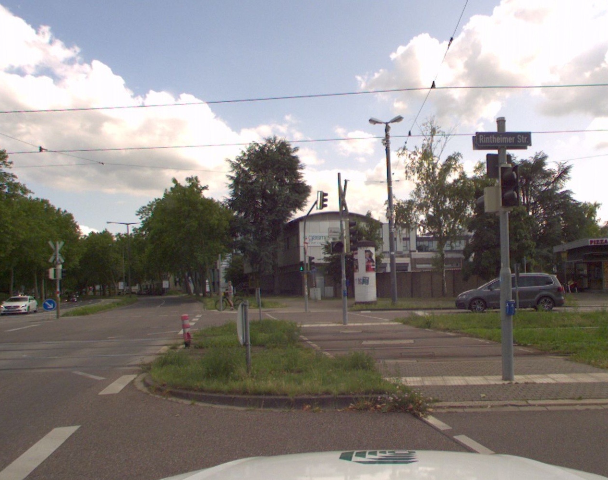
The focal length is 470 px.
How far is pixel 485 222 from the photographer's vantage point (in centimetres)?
2928

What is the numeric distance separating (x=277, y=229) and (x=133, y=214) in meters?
28.3

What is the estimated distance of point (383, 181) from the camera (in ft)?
86.3

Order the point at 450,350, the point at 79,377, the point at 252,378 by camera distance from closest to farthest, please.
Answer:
the point at 252,378 < the point at 79,377 < the point at 450,350

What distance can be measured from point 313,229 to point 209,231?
1137 centimetres

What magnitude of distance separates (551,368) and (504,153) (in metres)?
3.31

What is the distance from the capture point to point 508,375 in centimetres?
612

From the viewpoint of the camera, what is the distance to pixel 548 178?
58.6 m

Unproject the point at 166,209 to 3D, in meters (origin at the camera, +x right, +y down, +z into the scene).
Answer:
(-13.45, -2.95, 50.31)

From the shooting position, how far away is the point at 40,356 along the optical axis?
11848 millimetres

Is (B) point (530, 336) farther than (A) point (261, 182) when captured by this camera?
No

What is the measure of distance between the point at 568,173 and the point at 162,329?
57.8 meters

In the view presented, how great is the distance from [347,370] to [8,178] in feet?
168

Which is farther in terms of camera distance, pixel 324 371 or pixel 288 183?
pixel 288 183

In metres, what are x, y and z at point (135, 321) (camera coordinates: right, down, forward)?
(-7.62, 3.83, 22.91)

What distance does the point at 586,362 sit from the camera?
6.96 m

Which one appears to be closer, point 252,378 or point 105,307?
point 252,378

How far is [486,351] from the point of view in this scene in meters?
8.82

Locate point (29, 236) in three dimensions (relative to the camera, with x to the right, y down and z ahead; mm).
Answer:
(-30245, -101, 58009)

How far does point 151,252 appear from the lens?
68444mm

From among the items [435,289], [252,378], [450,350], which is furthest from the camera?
[435,289]

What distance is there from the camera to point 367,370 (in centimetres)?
665

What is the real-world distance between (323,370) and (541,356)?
14.1 feet
